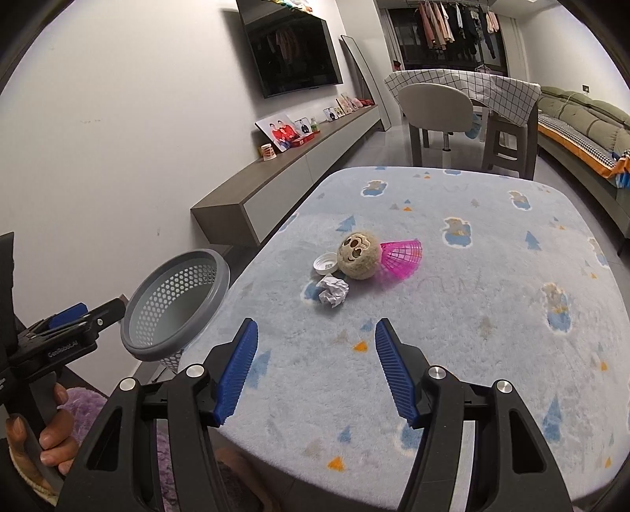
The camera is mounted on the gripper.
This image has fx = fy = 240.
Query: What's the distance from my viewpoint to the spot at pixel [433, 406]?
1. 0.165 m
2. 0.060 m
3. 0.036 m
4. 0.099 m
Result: 2. 0.060 m
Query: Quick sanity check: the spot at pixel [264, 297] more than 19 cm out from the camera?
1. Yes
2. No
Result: 1. Yes
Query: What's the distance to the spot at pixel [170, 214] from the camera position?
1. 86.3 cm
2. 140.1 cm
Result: 1. 86.3 cm
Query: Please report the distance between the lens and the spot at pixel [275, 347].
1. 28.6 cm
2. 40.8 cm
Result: 1. 28.6 cm
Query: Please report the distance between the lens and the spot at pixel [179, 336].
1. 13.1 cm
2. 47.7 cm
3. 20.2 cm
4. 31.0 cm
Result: 4. 31.0 cm
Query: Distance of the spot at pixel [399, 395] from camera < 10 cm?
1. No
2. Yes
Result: 2. Yes
